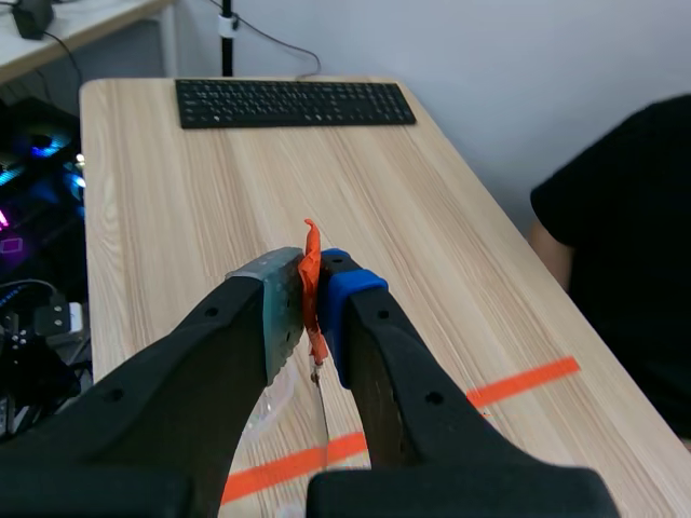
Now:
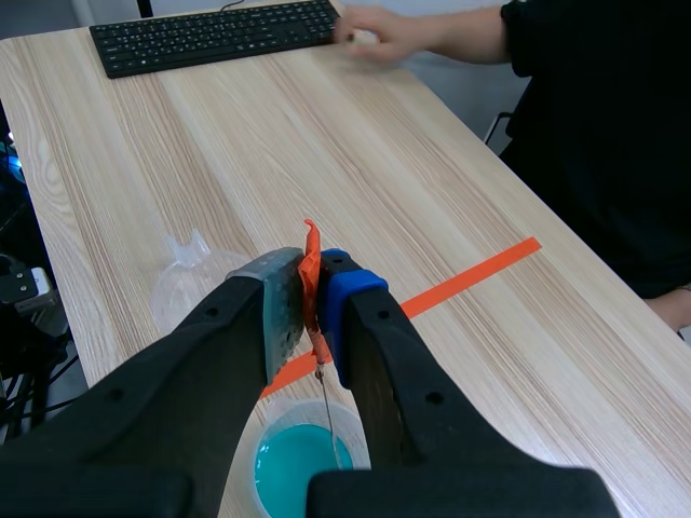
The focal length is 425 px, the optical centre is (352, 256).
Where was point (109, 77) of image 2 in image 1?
[182, 127]
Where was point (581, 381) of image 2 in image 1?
out of view
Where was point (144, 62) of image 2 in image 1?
[217, 118]
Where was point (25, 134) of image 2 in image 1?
[95, 170]
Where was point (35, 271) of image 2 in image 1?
[72, 306]
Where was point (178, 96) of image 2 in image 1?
[242, 155]
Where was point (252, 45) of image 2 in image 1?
[319, 117]
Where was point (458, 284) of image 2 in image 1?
[487, 394]
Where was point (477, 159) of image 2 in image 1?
[523, 263]
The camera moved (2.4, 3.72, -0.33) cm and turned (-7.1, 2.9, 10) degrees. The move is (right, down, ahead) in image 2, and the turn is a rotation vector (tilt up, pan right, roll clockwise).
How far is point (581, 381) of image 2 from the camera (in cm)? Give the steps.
Match in image 1: out of view, so can't triangulate
Depth by eye: about 45.8 cm
